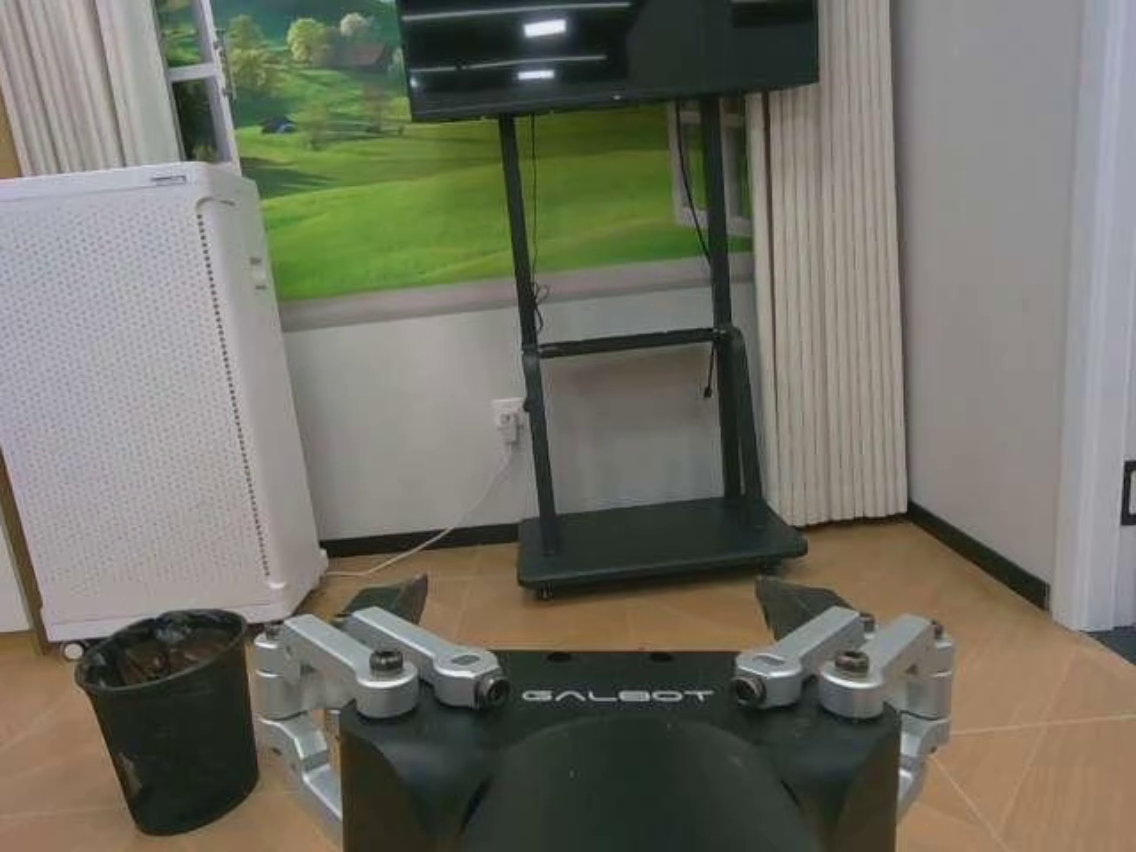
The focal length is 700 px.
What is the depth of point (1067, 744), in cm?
103.8
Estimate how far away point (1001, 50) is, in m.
1.352
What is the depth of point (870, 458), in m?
1.874
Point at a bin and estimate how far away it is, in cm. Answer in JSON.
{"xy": [169, 719], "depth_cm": 98.1}
